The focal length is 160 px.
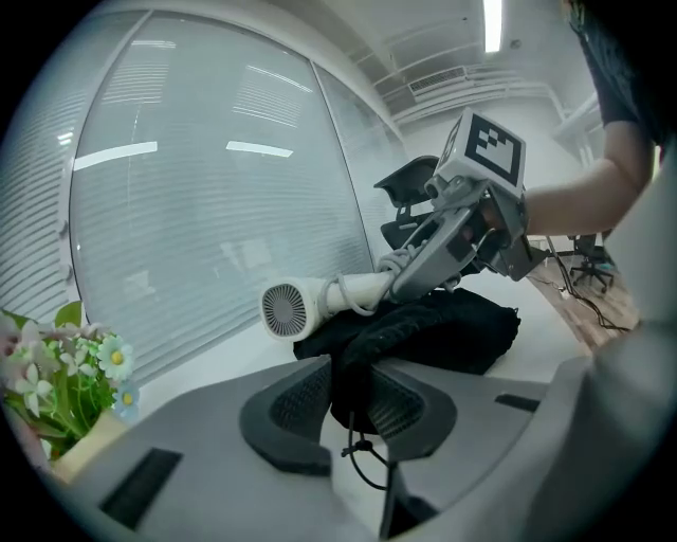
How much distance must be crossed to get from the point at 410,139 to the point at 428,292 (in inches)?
133.81

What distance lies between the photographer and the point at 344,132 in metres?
0.840

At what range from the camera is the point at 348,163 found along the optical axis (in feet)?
2.708

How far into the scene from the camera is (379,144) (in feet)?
4.260

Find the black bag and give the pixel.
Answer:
(445, 328)

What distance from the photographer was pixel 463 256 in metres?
0.111

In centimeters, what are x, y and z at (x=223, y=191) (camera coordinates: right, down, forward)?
(-33.4, -22.9, 36.0)

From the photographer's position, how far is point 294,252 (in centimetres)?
54.2

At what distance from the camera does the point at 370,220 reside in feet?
3.085

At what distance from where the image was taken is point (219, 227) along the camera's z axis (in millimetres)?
355

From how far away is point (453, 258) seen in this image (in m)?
0.113

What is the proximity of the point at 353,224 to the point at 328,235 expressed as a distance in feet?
0.692

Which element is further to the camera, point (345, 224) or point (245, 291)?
point (345, 224)

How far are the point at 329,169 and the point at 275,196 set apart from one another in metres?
0.370

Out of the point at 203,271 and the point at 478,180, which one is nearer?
the point at 478,180

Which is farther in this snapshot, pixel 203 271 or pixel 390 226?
pixel 390 226

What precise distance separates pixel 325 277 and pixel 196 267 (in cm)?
44.6

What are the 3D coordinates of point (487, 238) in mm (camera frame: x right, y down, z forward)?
(128, -29, 111)
